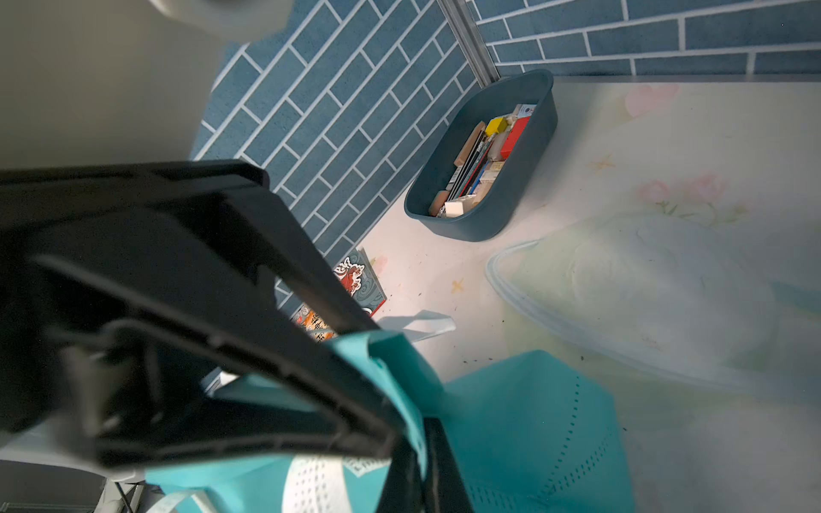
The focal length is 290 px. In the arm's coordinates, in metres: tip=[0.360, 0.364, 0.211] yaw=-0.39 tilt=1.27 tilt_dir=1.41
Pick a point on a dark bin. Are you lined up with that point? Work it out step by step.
Dark bin: at (519, 186)
Spot straight below the gripper: (571, 494)
Offset right in the picture ≈ 0.044 m (as if seen from straight overhead; perspective puts the point's pixel left of the landing spot)
Offset up in the picture ≈ 0.306 m
Picture right, in the arm's axes = (cos(yaw), sin(yaw)) = (cos(-0.39), sin(-0.39)) = (0.925, -0.380)
Picture up, in the arm's axes = (-sin(yaw), cos(yaw)) = (0.380, 0.925)
Move = offset right × picture right + offset up × picture up = 0.044 × (0.925, -0.380) + 0.306 × (0.380, 0.925) = (0.157, 0.266) m
Goal = tip + move = (0.360, 0.364) + (0.157, 0.266) = (0.517, 0.630) m
Distance to move = √(0.157² + 0.266²) = 0.309 m
Lined up (within 0.02 m)? 0.309 ≥ 0.02, so no
